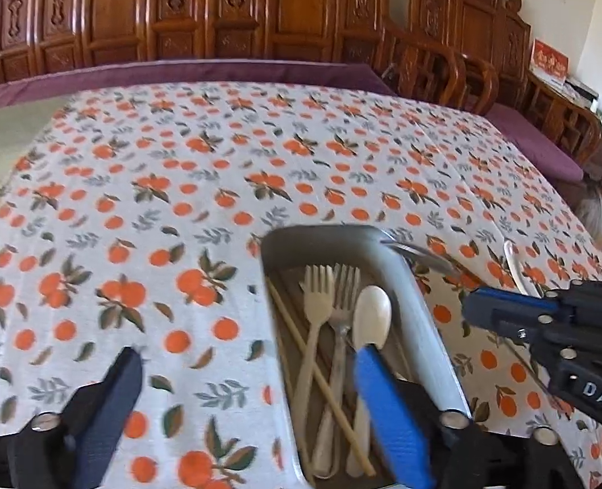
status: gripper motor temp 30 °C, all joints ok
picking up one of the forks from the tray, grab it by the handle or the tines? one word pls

Handle

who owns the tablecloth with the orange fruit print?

Can't tell who owns it from the photo.

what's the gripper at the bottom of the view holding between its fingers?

nothing, fingers are open

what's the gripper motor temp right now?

30 °C

what's the real distance the white spoon @ column 372, row 309 to the metal tray @ column 426, row 313
Report lengths in millimeters.

50

